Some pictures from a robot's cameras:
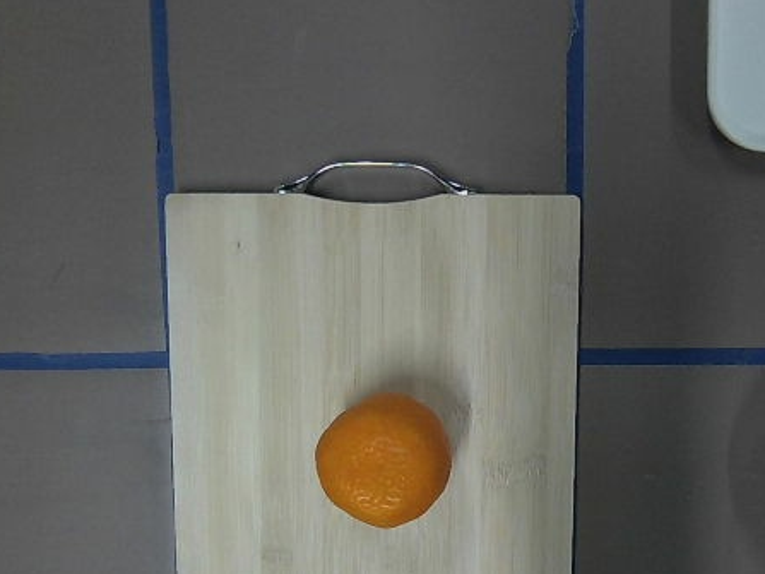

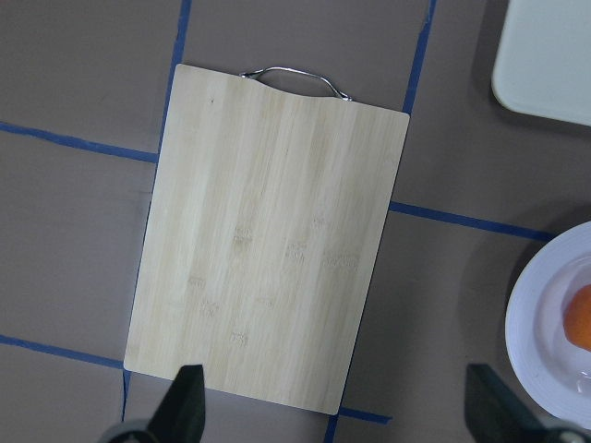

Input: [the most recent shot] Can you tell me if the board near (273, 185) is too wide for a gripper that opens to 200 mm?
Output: Yes
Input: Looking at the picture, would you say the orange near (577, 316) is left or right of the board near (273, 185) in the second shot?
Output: right
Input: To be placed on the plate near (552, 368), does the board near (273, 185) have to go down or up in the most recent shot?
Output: down
